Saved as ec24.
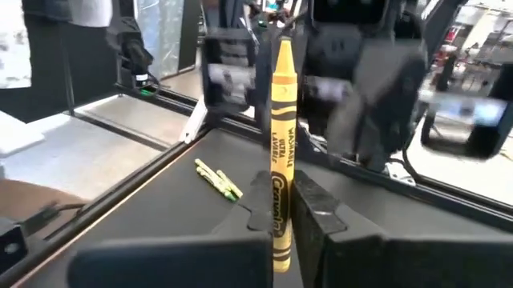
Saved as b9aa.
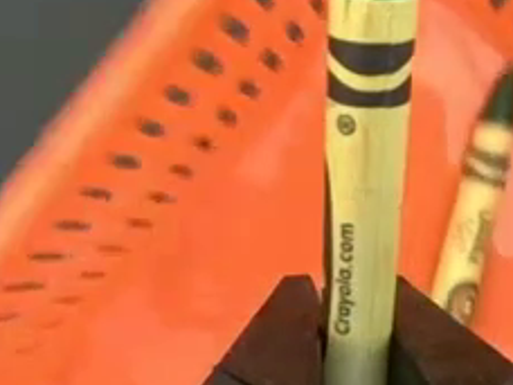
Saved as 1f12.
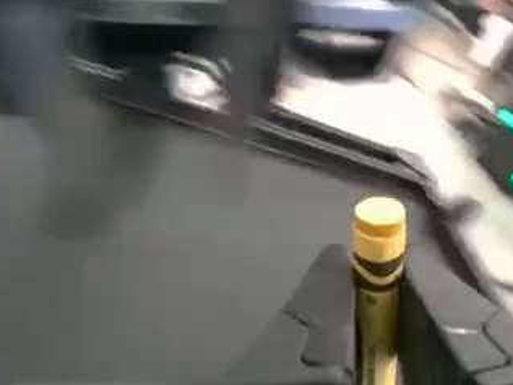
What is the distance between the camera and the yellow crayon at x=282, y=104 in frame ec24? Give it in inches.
4

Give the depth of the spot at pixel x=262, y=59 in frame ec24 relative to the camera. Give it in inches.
6

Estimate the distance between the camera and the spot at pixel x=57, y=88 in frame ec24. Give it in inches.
74

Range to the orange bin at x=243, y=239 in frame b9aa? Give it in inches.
6

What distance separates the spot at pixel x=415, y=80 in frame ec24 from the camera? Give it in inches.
5

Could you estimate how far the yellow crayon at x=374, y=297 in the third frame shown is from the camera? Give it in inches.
4

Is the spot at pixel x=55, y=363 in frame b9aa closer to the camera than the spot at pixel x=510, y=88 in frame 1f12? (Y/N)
Y

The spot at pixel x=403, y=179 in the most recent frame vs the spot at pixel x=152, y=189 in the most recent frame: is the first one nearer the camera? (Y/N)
N

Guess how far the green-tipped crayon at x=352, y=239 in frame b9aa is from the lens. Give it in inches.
3

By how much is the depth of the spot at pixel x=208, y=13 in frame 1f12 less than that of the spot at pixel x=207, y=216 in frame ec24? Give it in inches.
9

